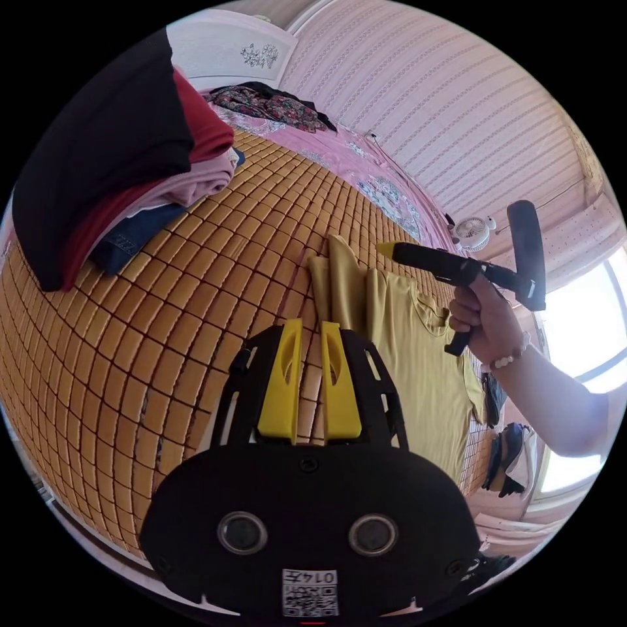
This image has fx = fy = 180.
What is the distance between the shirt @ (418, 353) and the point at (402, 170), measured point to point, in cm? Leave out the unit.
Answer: 125.9
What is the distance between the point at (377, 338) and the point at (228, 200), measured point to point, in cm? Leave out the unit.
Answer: 28.9
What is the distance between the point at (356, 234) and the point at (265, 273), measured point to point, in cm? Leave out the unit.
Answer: 21.2
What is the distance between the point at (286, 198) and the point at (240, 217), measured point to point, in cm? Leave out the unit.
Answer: 9.7
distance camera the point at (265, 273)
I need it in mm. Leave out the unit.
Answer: 207
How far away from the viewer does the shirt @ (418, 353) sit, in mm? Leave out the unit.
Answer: 308
